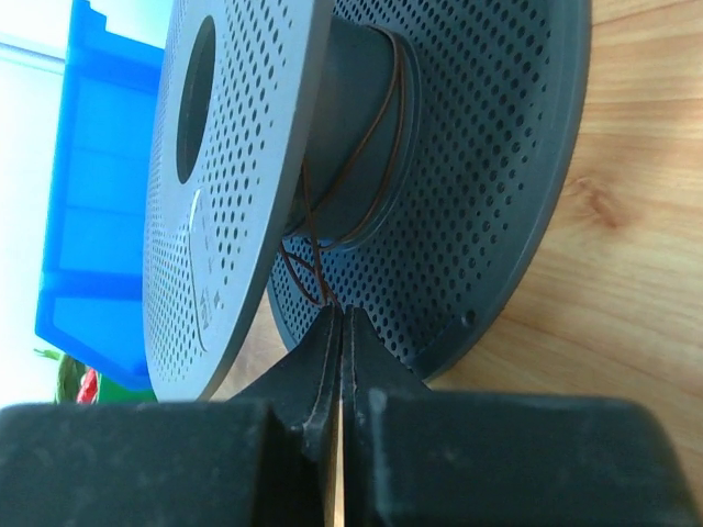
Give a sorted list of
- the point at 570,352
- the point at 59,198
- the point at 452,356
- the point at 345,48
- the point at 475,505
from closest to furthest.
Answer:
the point at 475,505
the point at 570,352
the point at 452,356
the point at 345,48
the point at 59,198

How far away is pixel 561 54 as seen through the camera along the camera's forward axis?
0.105 m

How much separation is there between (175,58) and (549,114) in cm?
15.1

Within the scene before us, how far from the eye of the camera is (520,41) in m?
0.117

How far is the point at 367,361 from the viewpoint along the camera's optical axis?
3.77 inches

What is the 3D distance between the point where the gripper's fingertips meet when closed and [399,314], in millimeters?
24

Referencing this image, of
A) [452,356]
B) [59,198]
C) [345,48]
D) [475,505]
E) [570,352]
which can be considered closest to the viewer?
[475,505]

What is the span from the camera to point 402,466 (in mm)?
31

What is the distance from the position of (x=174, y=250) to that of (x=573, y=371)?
115mm

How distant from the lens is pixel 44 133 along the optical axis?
669 millimetres

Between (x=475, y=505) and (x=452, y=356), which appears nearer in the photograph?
(x=475, y=505)

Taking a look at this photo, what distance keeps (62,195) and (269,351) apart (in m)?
0.160

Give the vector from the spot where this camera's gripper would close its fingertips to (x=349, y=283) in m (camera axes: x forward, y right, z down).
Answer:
(0.027, 0.009, -0.010)

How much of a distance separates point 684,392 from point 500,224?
0.171 feet

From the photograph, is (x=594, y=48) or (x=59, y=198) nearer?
(x=594, y=48)

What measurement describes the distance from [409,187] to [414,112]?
0.025 metres

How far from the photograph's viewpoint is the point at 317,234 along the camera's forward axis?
0.596ft

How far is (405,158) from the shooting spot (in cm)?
15.3

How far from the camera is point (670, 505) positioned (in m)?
0.030

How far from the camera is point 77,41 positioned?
0.907 ft

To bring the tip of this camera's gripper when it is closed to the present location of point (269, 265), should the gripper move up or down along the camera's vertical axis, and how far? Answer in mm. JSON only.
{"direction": "up", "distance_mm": 17}

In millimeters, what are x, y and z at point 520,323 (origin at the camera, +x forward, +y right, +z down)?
(112, 40, 14)

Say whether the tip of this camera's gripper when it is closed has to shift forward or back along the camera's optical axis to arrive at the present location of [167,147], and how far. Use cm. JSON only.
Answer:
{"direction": "forward", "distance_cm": 3.1}

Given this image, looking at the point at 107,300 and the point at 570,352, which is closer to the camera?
the point at 570,352

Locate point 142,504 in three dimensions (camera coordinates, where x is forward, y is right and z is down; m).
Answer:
(0.030, -0.013, 0.015)

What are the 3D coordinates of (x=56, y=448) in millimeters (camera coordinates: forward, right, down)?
(32, -20, 13)

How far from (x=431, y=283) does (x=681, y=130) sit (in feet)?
0.233
